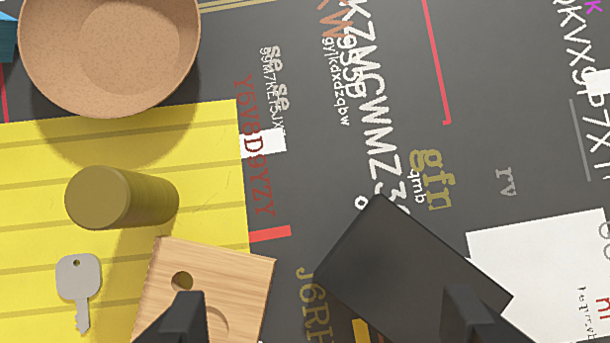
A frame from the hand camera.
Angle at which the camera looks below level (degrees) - 84°
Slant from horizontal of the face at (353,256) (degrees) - 0°
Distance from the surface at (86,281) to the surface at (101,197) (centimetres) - 8.8 cm
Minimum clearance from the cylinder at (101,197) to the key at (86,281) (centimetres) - 3.2 cm
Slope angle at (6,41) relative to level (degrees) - 90°
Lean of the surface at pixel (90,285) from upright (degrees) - 90°
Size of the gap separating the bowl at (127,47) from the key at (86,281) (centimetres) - 7.8 cm
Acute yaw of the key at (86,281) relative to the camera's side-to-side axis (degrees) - 84°
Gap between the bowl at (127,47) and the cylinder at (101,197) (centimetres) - 3.1 cm
